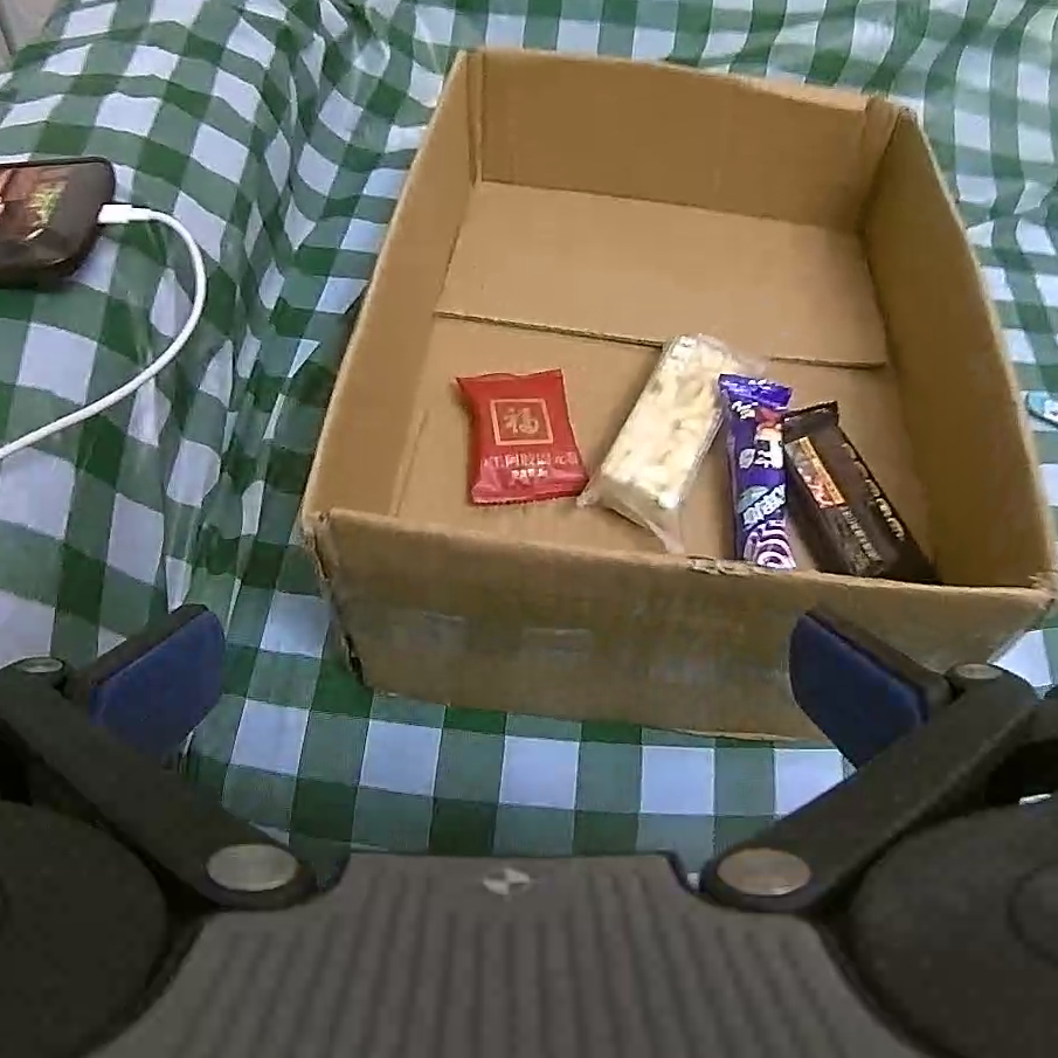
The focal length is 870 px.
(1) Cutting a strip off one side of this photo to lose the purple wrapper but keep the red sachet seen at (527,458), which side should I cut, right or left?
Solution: right
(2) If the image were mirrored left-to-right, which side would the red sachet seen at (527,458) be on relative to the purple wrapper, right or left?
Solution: right
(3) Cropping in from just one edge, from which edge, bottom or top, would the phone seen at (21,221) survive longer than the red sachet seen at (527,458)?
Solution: bottom
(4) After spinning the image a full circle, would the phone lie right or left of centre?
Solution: left
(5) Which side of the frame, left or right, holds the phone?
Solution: left
